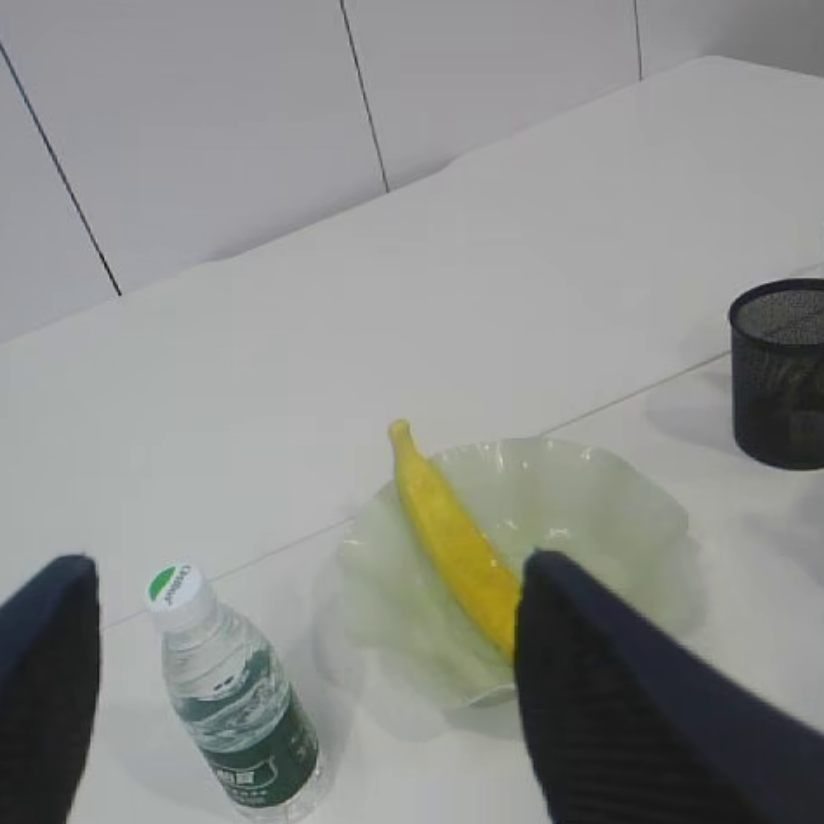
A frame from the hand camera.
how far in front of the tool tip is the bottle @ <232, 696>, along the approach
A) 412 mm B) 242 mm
B)
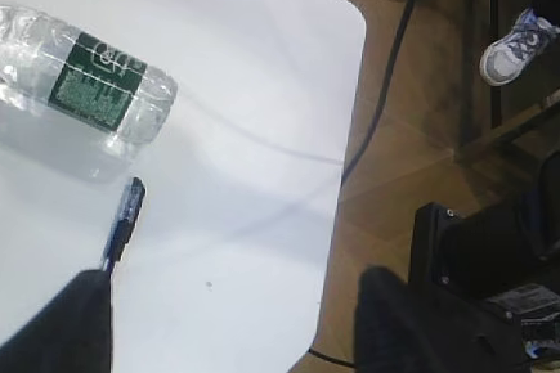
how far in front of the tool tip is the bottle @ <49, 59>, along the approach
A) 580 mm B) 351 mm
B)
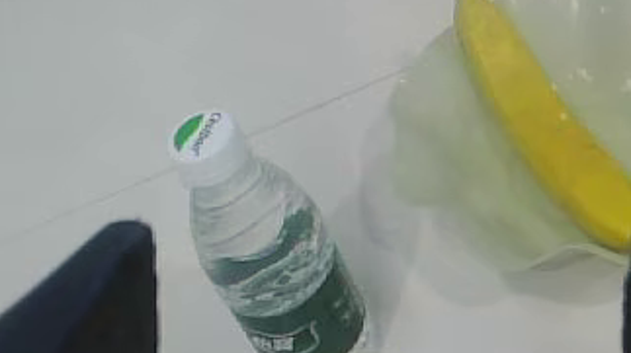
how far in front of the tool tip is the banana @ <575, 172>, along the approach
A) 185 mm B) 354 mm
B)
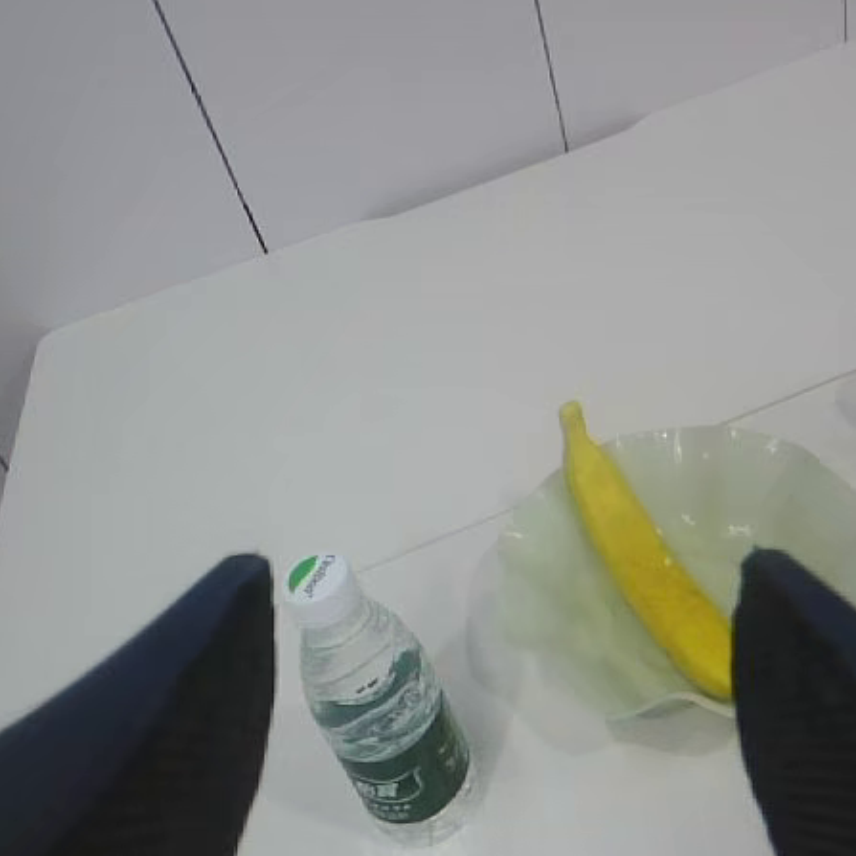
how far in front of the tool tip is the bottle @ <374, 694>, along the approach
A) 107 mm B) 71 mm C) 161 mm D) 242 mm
D)
